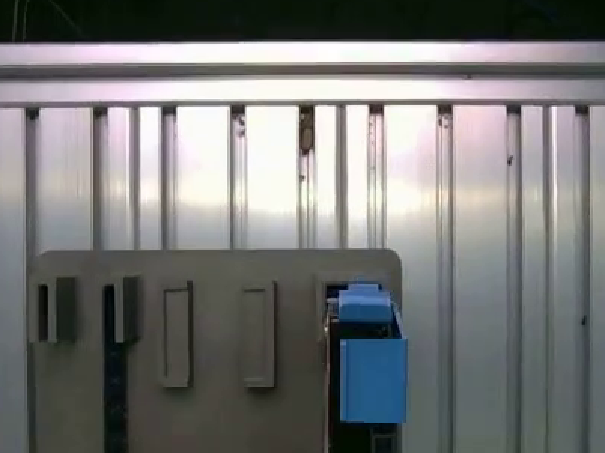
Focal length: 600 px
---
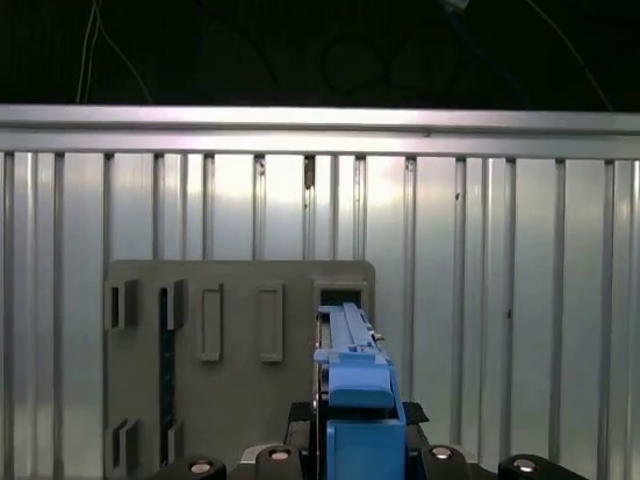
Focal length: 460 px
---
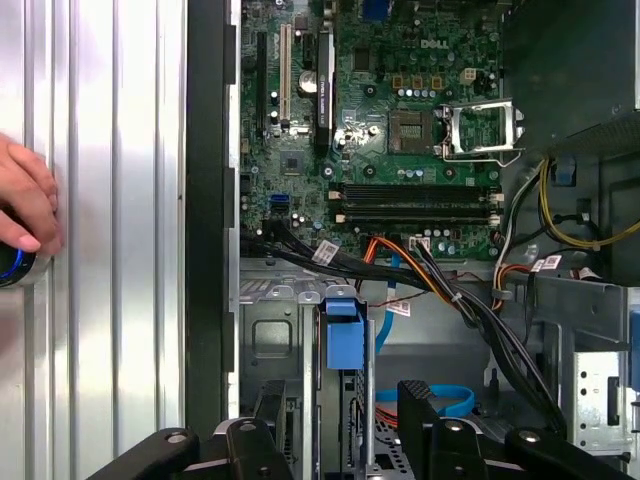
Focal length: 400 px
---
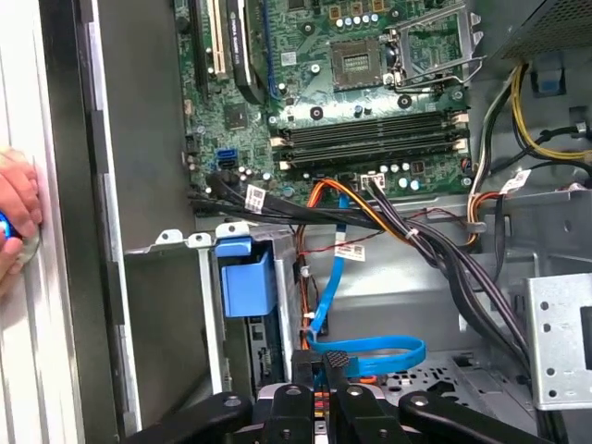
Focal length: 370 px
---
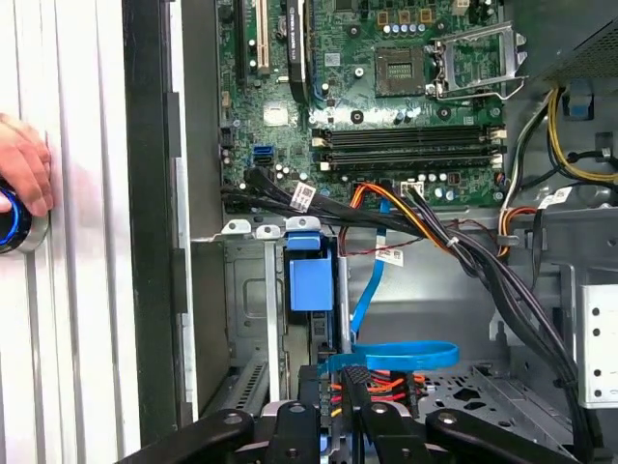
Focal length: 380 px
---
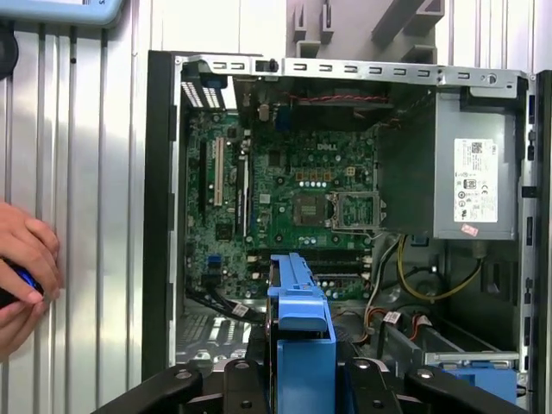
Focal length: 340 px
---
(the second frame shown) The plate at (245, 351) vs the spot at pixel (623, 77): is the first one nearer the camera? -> yep
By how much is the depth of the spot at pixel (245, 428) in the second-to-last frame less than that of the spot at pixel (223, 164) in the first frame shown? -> 25.0 centimetres
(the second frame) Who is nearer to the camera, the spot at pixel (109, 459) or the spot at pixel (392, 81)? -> the spot at pixel (109, 459)
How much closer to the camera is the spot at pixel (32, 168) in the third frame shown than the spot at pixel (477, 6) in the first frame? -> 84.2 centimetres
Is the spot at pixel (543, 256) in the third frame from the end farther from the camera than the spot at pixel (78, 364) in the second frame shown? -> nope
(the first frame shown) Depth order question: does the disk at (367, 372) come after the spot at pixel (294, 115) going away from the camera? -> nope
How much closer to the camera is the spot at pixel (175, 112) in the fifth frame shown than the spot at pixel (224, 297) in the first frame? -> 15.2 centimetres
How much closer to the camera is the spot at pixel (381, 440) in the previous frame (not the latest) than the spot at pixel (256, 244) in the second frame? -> 27.3 centimetres
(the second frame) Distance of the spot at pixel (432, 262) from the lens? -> 36.7 centimetres
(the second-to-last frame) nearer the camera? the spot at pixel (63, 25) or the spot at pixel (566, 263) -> the spot at pixel (566, 263)
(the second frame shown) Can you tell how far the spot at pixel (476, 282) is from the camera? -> 36.7 centimetres
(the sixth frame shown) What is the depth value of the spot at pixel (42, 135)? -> 45.0 centimetres
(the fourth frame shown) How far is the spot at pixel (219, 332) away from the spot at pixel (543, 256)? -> 18.9 centimetres
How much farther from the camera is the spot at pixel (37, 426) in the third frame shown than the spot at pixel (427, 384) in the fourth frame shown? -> 8.0 centimetres
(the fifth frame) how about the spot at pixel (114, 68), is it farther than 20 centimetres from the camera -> yep
